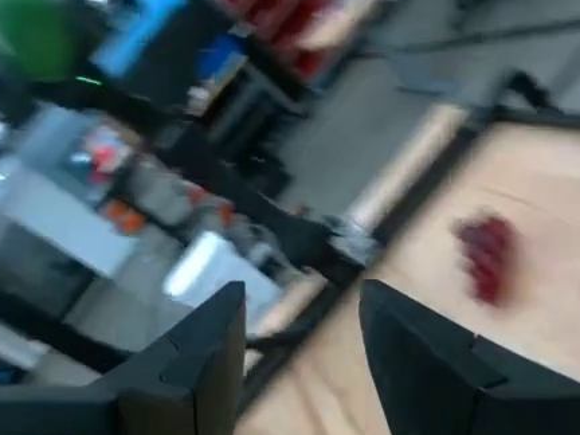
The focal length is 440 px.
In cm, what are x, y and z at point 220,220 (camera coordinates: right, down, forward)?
(-48.1, 2.3, 296.1)

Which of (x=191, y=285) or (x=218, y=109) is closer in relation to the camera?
(x=191, y=285)

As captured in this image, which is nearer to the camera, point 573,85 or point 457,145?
point 457,145

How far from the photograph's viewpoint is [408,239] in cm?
74.2

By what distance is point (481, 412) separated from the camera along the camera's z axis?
58 mm

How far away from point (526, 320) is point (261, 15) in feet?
14.143

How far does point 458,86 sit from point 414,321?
2.885 meters

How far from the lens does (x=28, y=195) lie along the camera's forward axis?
4.907 meters

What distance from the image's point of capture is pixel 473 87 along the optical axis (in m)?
2.534

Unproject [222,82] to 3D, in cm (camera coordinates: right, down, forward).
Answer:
(-67.6, -132.8, 424.4)

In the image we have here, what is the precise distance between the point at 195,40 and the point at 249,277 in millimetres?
2804

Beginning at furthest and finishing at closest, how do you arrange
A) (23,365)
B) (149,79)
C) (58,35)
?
(23,365) > (149,79) > (58,35)

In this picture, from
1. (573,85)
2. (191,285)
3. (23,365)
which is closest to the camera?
(573,85)

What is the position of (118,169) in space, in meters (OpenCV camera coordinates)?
(-1.040, -0.289, 2.558)

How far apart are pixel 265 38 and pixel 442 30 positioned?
1712mm

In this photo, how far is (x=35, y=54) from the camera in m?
0.289

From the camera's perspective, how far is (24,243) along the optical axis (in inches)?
197.06

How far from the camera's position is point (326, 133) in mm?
3900

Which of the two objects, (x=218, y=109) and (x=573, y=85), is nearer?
(x=573, y=85)

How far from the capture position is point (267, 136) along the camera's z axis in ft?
15.011

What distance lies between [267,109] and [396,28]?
1.424 metres

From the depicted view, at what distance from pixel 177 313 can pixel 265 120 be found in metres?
2.125

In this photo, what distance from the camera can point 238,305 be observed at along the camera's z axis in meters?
0.088
